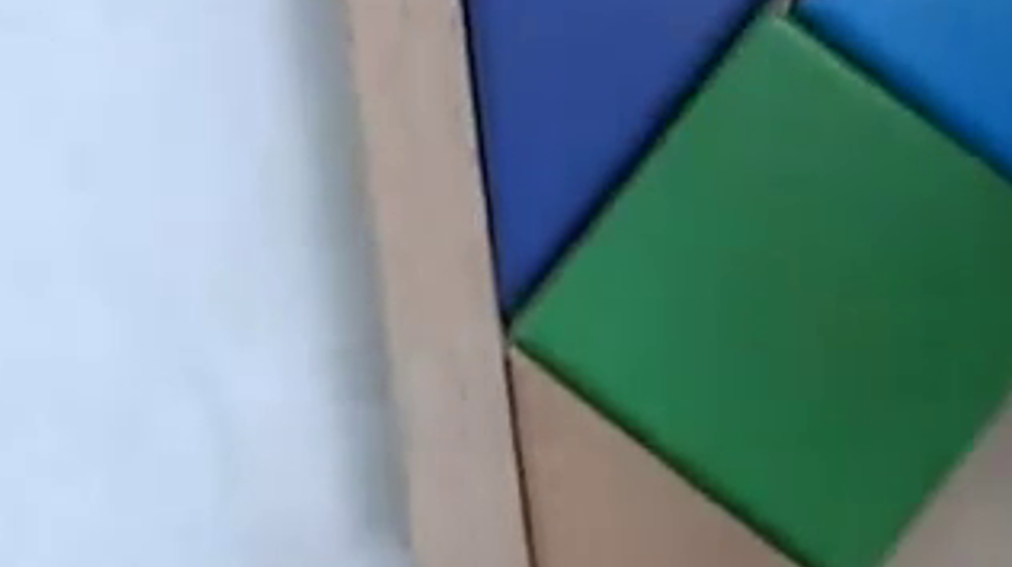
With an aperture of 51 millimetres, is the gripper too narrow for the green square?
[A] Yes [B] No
[B]

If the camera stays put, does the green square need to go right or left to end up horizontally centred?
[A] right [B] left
[B]

